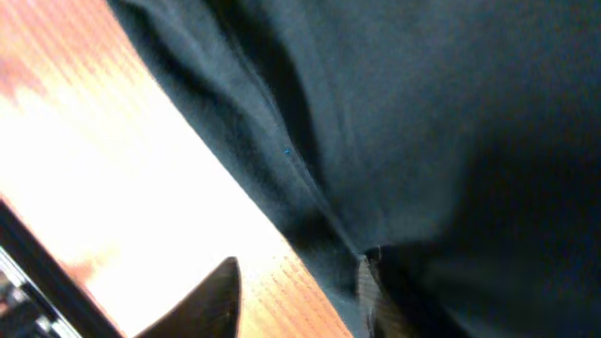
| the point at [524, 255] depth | 7.6 cm |
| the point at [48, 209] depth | 21.8 cm |
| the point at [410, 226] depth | 8.8 cm |
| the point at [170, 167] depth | 12.8 cm |
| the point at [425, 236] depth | 8.6 cm |
